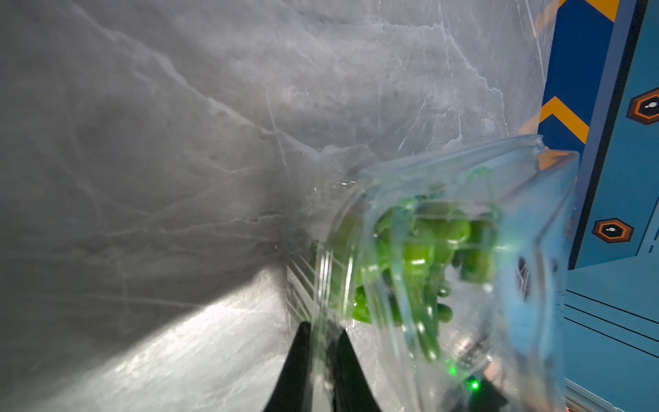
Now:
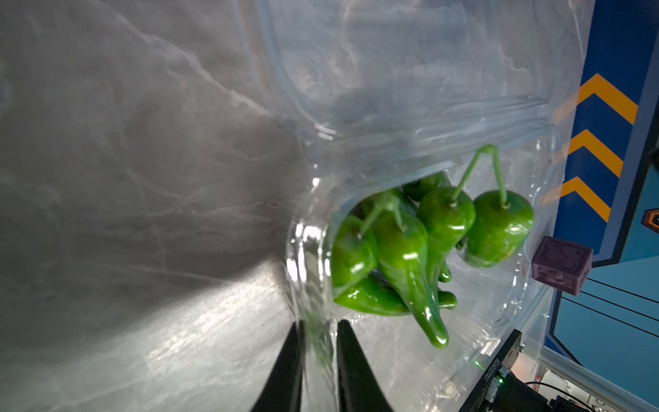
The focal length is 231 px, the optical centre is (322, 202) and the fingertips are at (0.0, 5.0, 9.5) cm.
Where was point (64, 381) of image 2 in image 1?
out of view
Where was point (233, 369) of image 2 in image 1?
[204, 402]
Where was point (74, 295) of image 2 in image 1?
[8, 334]
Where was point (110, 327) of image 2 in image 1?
[53, 368]
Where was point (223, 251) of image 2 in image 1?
[196, 273]
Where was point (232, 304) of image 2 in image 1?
[205, 330]
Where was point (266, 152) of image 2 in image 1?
[247, 165]
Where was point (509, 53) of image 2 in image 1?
[483, 74]
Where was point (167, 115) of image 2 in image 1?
[132, 121]
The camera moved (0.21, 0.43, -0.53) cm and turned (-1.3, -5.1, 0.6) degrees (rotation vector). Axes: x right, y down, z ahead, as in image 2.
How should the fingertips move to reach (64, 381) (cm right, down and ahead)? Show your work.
Same point in image 1: out of view, so can't triangulate
Estimated depth: about 8.0 cm
Right of the camera: about -9.0 cm
Down from the camera: about 5.8 cm
From the fingertips = (right, down, depth) - fingertips = (-9.0, 5.8, 8.0) - (0.0, 5.0, 9.5) = (-9.0, 0.8, -1.5) cm
Between the fingers? no
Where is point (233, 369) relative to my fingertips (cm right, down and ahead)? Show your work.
Same point in image 1: (204, 402)
Lens distortion: small
Without the rotation = (204, 402) rotated by (1.3, 5.1, -0.6) degrees = (233, 387)
Shift in y = 387 - 369 = 18 px
Pixels from centre = 387 - 202 = 185 px
Depth = (focal length * move down - pixels from centre * move ahead) / shift = (231 * 0.43 - 185 * (-0.53)) / 18 = (99.33 - (-98.05)) / 18 = 197.38 / 18 = 11.0 cm
Right of the camera: about -4.2 cm
Down from the camera: about 7.5 cm
From the fingertips = (right, down, depth) - fingertips = (-4.2, 7.5, 11.0) - (0.0, 5.0, 9.5) = (-4.2, 2.5, 1.5) cm
Between the fingers? no
